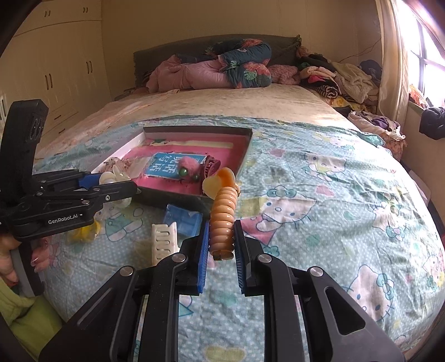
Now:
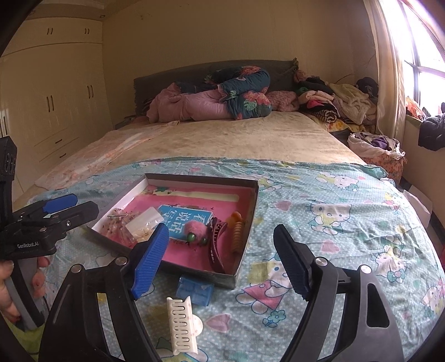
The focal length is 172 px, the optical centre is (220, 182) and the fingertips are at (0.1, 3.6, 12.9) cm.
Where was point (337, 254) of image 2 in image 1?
[332, 198]
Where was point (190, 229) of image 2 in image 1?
[183, 164]
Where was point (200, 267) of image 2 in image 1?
[187, 193]
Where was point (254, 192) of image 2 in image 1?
[248, 139]
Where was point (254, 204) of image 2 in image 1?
[247, 148]
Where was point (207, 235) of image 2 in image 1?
[199, 172]
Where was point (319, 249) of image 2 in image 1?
[314, 190]
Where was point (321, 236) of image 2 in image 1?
[315, 180]
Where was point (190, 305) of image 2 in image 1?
[175, 231]
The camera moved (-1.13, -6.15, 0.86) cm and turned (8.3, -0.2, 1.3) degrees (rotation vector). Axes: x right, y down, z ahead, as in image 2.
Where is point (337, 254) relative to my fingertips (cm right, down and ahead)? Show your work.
Match in image 1: (332, 198)
Lens distortion: too large to triangulate
Depth by eye: about 20.3 cm
Right of the camera: about 18.1 cm
Down from the camera: about 11.2 cm
From the fingertips = (right, down, depth) - fingertips = (18.1, 11.2, 20.3) - (0.1, 3.6, 12.9) = (18.0, 7.6, 7.4) cm
Between the fingers? no
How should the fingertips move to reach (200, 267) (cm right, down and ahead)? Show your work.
Match in image 1: (187, 193)
Lens distortion: too large to triangulate
Depth by eye: about 22.7 cm
Right of the camera: about -3.0 cm
Down from the camera: about 12.4 cm
From the fingertips = (right, down, depth) - fingertips = (-3.0, 12.4, 22.7) - (0.1, 3.6, 12.9) = (-3.1, 8.8, 9.8) cm
Between the fingers? no
